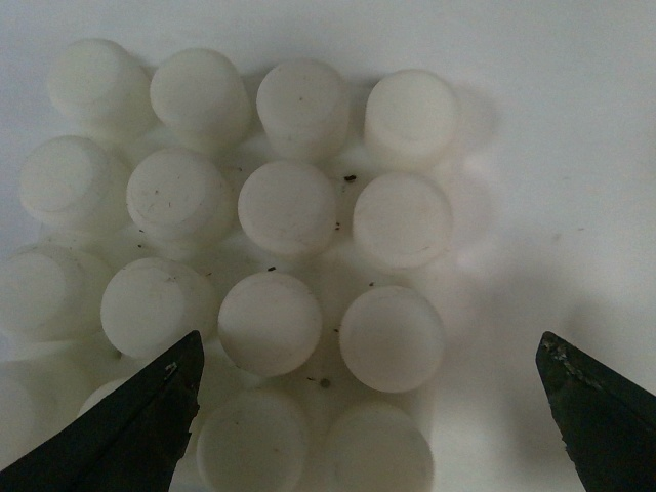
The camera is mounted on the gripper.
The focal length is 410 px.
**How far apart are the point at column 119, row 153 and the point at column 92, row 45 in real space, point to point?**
about 3.4 centimeters

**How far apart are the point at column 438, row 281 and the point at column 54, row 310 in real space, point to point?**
about 11.4 centimeters

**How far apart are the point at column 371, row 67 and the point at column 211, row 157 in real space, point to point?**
about 7.3 centimeters

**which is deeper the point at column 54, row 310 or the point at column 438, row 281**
the point at column 438, row 281

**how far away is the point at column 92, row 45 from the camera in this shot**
about 13.0 centimeters

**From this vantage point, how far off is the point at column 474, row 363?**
about 12.9 centimeters

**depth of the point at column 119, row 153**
about 13.8 centimeters

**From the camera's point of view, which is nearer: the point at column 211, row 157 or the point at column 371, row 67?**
the point at column 211, row 157

